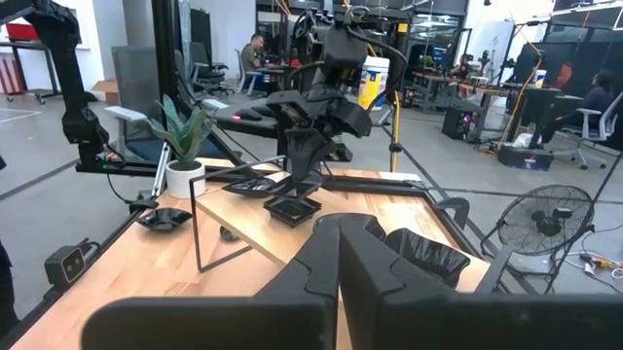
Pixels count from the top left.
1. camera distance: pixel (491, 251) less than pixel (176, 38)?
Options: Yes | No
No
2. Is pixel (377, 269) further away from the camera than pixel (322, 206)?
Options: No | Yes
No
3. From where this photo was taken, how far away is pixel (573, 285)?
Options: 1.06 m | 1.94 m
1.94 m
4. If I'm looking through this camera, how far away is pixel (564, 78)?
Options: 1.80 m | 6.89 m | 0.92 m | 3.53 m
3.53 m
